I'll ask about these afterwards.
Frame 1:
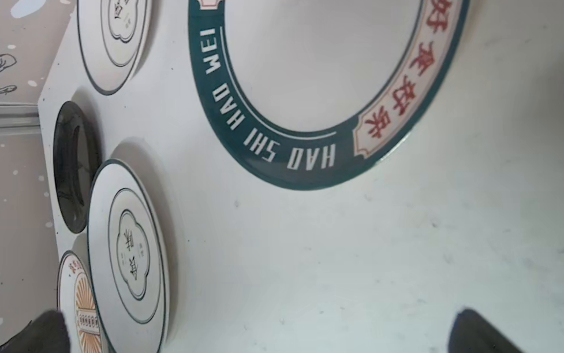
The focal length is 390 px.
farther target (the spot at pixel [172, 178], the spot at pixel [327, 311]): spot at pixel [172, 178]
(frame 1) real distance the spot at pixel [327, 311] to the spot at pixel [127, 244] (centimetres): 24.3
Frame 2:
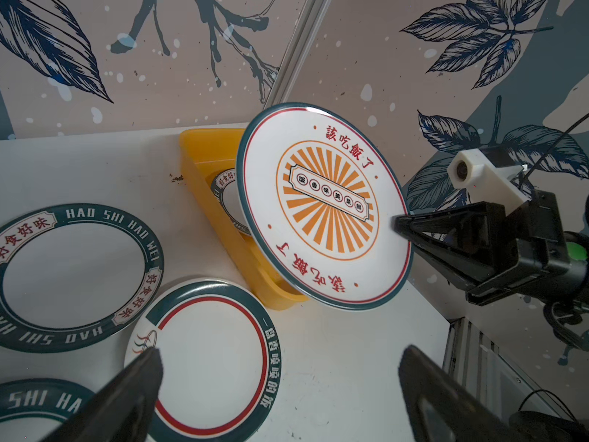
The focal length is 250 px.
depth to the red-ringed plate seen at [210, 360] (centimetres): 30.1
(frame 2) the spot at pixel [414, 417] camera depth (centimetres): 8.9
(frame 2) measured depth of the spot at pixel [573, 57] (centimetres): 39.9
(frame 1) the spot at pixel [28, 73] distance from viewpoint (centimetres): 58.2
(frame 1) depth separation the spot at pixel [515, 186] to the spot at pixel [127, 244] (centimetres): 24.3
